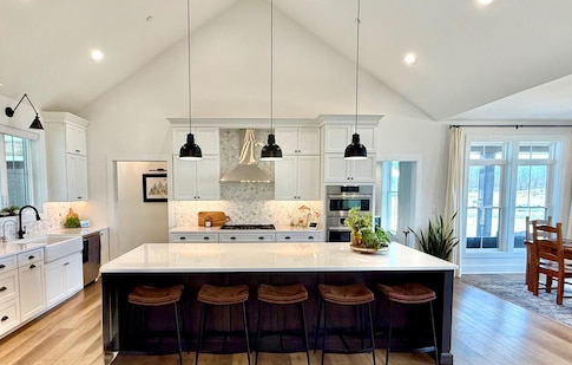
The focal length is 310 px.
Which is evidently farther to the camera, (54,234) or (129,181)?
(129,181)

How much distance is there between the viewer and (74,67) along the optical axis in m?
4.14

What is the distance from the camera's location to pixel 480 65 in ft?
12.6

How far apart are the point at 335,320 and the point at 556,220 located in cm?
526

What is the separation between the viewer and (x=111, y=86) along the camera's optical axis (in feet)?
16.7

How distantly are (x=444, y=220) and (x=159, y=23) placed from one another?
5.76 metres

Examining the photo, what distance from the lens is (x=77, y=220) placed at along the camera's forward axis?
16.3 feet

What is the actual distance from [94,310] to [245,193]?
2.77 meters

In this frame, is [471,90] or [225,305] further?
[471,90]

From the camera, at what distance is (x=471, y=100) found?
4622mm

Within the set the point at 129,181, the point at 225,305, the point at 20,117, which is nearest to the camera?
the point at 225,305

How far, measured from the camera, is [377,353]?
9.96 feet

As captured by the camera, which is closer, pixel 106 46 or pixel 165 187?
pixel 106 46

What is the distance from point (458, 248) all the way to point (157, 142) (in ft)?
18.5

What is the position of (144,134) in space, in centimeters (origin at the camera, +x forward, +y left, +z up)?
(524, 252, 86)

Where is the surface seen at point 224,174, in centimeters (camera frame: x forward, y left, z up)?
(530, 109, 15)

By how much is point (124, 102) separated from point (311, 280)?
174 inches

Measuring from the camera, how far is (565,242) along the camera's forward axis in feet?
15.1

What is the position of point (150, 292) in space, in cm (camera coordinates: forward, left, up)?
(263, 119, -95)

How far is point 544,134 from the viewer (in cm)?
575

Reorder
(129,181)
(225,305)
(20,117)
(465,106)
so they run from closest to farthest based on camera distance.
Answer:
1. (225,305)
2. (20,117)
3. (465,106)
4. (129,181)

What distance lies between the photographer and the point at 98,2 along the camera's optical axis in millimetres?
3353

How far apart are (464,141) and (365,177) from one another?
210 cm
